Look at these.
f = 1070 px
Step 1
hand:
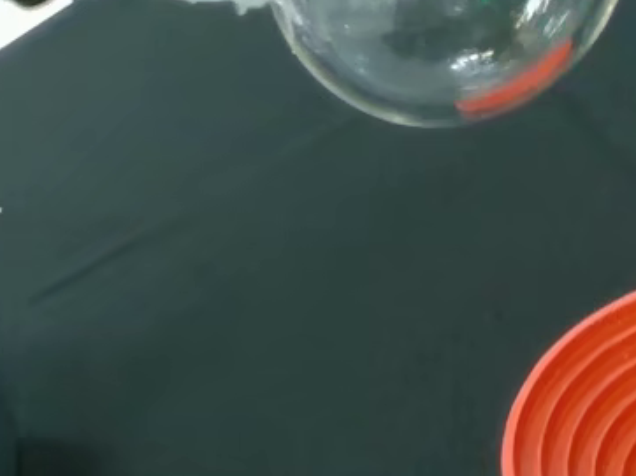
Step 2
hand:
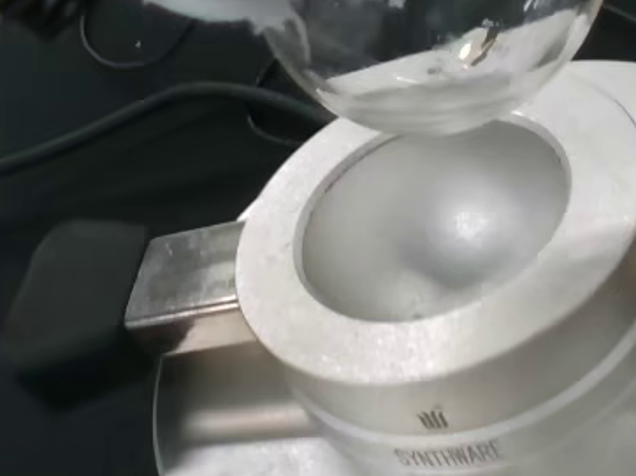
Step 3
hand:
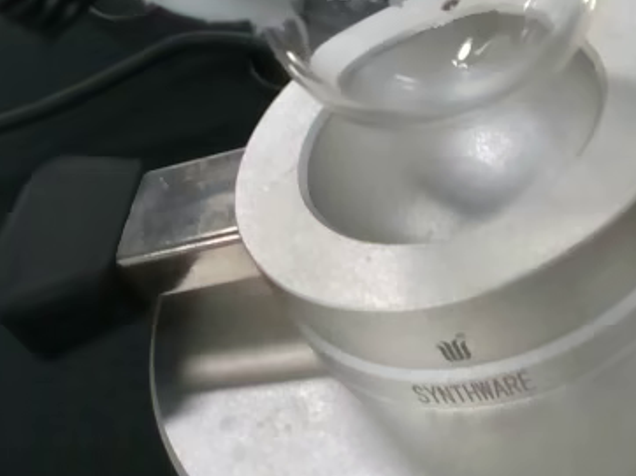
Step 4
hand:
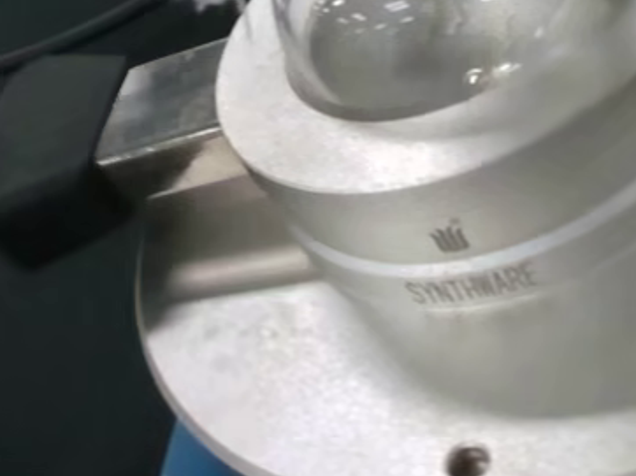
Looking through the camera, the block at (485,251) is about 0.148 meters away.
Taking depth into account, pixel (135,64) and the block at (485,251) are 0.313 meters apart.
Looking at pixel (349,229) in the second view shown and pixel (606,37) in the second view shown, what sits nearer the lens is pixel (349,229) in the second view shown.
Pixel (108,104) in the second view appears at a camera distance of 0.515 meters.
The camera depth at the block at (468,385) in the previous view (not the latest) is 0.168 meters.
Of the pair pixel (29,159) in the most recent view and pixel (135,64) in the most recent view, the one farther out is pixel (135,64) in the most recent view.
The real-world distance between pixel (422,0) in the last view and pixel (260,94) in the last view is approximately 0.028 meters.
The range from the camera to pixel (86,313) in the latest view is 0.347 meters.
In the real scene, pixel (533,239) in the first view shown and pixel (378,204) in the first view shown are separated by 0.079 meters, point to point.
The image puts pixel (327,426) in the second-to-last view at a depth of 0.183 meters.
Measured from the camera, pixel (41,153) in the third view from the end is 0.491 meters away.
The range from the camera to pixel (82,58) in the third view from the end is 0.556 meters.
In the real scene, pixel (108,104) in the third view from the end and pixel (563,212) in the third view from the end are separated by 0.360 meters, point to point.
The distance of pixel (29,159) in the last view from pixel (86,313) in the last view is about 0.161 meters.
